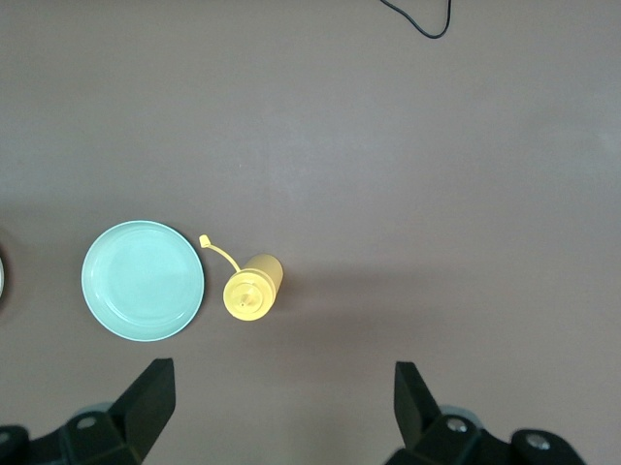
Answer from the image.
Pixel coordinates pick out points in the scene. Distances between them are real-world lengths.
Question: What's the spatial distance between the spot at [220, 245] and the spot at [59, 226]?
Answer: 271 mm.

Question: Guess how far the spot at [220, 245] is from the lens.
Answer: 622 mm.

Question: What's the distance from my viewpoint to the spot at [59, 226]?
Answer: 620 mm.

Question: how far apart the spot at [379, 373] and the spot at [328, 281]
Answer: 183 mm.

Question: From the spot at [413, 426], how far is the spot at [560, 191]?
Answer: 636 mm.

